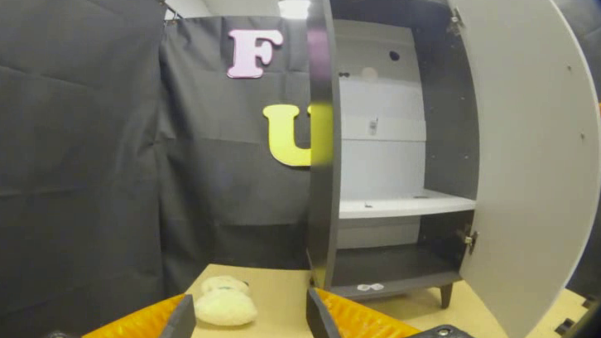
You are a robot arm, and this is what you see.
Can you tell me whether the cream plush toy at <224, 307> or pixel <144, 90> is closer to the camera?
the cream plush toy at <224, 307>
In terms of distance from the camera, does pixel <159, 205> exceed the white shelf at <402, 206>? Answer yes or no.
yes
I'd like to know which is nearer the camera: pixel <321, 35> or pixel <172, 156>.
pixel <321, 35>
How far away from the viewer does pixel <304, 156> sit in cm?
118.5 cm
